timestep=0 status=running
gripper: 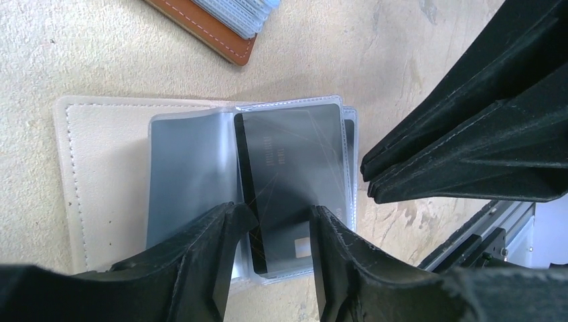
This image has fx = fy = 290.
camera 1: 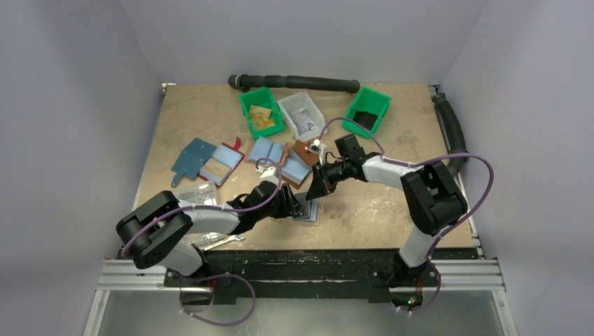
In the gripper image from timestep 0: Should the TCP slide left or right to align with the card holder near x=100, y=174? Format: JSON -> {"estimate": "left"}
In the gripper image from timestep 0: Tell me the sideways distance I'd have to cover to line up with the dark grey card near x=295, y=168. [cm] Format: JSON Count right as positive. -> {"right_cm": 1.1}
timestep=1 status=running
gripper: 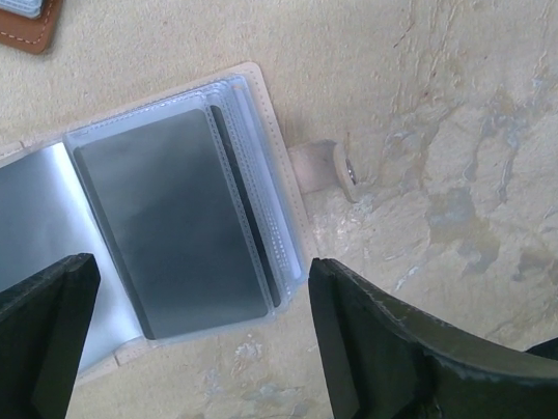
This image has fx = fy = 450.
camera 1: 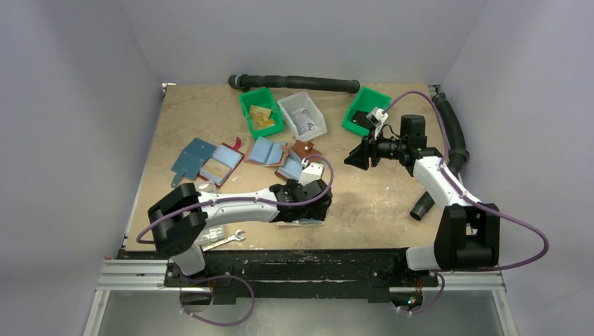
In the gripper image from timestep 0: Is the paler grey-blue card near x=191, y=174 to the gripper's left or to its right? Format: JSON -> {"estimate": "left"}
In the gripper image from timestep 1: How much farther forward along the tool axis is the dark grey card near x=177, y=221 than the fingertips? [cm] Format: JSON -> {"estimate_cm": 2.8}
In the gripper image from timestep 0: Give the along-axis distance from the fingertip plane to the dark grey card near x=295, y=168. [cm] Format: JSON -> {"estimate_cm": 1.7}
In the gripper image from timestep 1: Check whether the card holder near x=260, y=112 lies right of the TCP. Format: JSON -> {"estimate": true}
